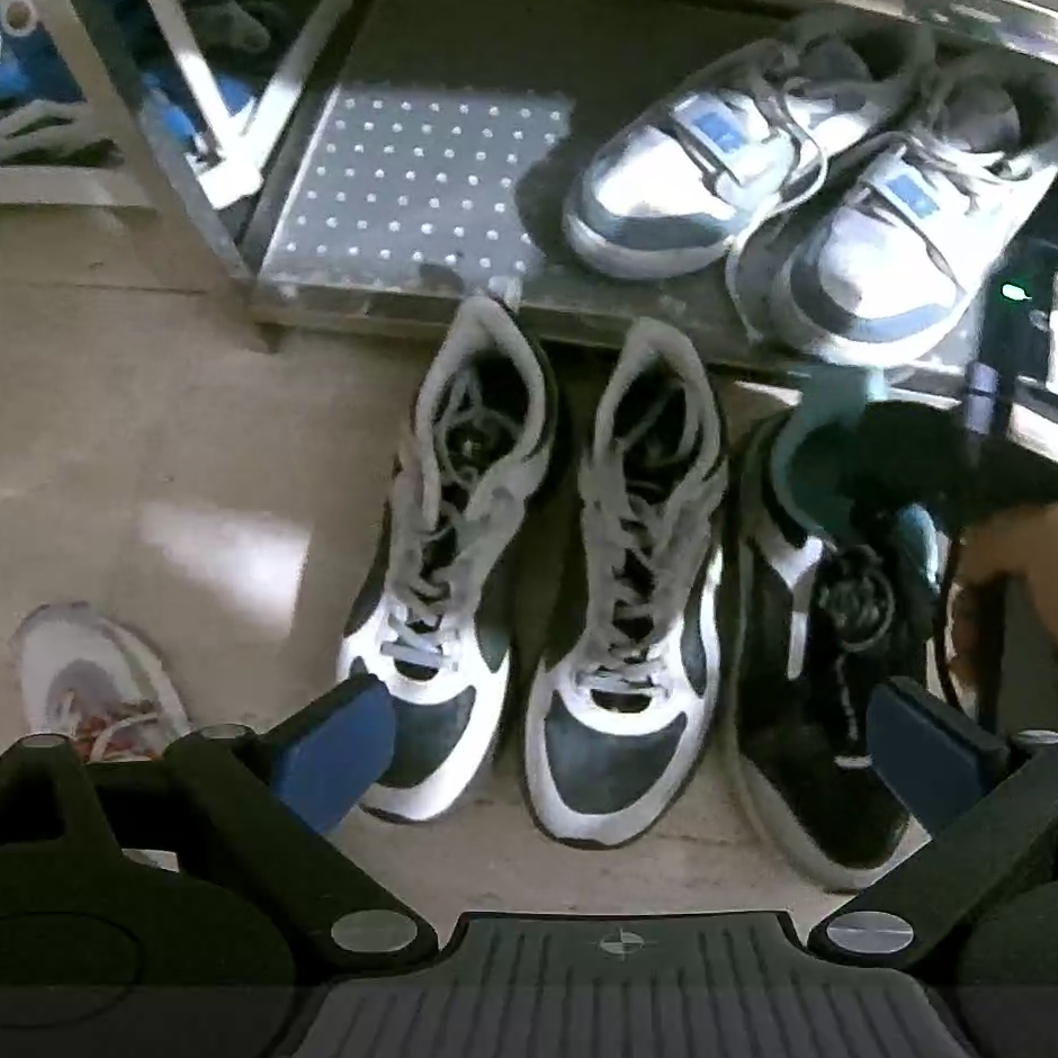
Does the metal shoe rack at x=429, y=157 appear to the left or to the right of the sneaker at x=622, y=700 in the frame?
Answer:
left
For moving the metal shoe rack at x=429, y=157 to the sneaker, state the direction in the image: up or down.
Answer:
down
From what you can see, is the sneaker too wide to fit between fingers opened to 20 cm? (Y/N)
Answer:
N
